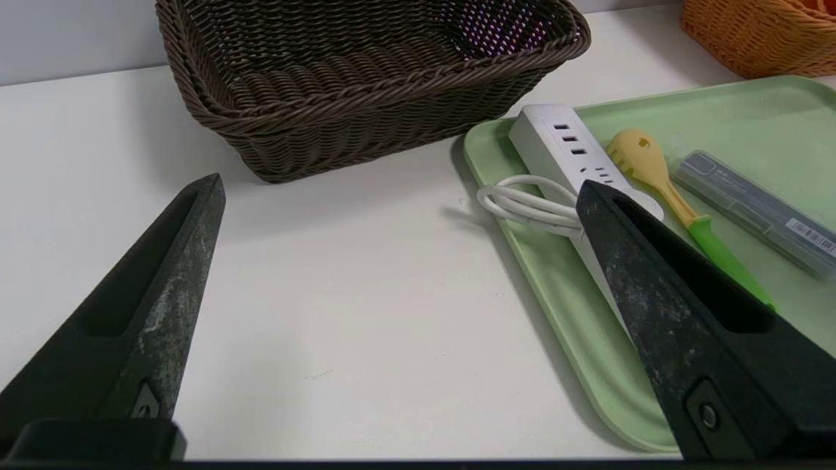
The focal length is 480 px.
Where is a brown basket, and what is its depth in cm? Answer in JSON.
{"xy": [768, 36], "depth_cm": 43.4}
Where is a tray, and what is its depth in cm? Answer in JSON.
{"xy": [762, 121], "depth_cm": 43.4}
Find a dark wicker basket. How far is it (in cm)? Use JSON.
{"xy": [354, 46], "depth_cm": 47.0}
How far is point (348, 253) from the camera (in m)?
0.340
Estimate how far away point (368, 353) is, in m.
0.294
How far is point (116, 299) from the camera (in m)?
0.079
